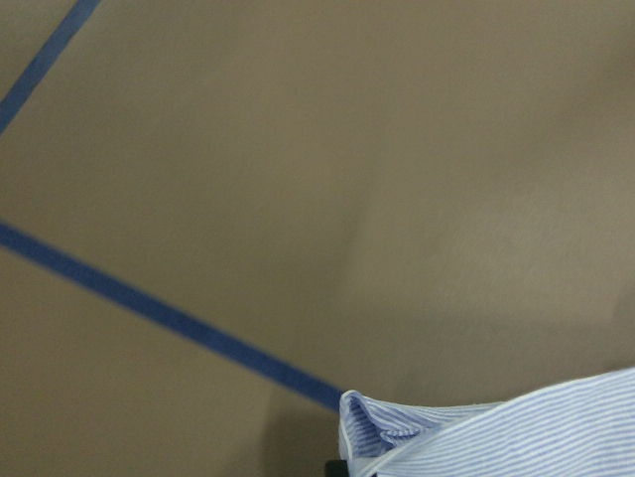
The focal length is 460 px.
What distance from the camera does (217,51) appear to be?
0.251 metres

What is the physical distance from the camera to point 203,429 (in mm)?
204

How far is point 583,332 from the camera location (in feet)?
0.789

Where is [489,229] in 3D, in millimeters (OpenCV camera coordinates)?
(92, -6, 248)

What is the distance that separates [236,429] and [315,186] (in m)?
0.123

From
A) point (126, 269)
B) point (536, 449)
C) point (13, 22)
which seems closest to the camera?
point (536, 449)

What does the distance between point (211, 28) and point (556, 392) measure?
0.249 meters

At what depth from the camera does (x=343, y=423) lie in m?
0.186

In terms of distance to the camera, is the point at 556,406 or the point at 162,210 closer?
the point at 556,406

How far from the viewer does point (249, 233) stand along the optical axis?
0.752 feet

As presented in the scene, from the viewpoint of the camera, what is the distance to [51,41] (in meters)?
0.239

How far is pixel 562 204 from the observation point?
258 millimetres

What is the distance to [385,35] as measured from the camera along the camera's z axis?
269mm

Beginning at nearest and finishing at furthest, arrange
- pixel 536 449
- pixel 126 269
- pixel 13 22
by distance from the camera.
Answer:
pixel 536 449, pixel 126 269, pixel 13 22

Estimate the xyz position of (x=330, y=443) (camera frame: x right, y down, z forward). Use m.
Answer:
(0.006, 0.092, 0.211)

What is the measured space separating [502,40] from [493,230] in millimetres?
122

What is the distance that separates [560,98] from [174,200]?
0.231m

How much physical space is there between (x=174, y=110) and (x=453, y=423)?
0.200 m

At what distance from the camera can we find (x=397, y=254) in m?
0.237

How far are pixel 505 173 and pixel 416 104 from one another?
6.3 cm

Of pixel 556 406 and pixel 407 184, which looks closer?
pixel 556 406

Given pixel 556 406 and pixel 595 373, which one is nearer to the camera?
pixel 556 406

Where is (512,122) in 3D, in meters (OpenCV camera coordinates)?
(0.112, -0.068, 0.267)
